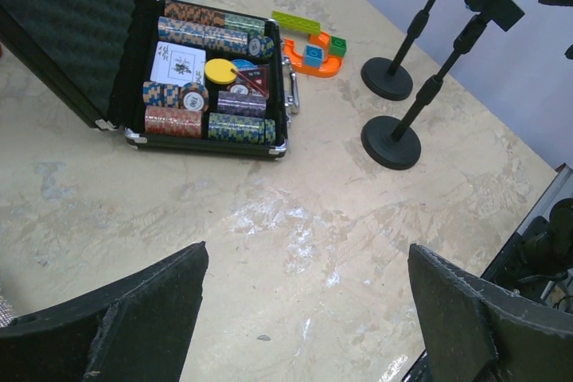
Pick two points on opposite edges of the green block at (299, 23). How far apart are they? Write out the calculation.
Physical size: about 9.4 cm
Edge pixels: (272, 17), (320, 29)
Size in pixels = sqrt((320 - 272)^2 + (29 - 17)^2) = 49 px
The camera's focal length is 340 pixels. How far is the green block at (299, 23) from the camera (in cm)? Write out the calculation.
Distance = focal length * physical size / size in pixels = 340 * 9.4 / 49 = 65.2 cm
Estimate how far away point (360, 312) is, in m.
0.429
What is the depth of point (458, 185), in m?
0.601
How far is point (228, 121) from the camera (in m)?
0.459
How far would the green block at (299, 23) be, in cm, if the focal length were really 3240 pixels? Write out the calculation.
Distance = focal length * physical size / size in pixels = 3240 * 9.4 / 49 = 621.6 cm
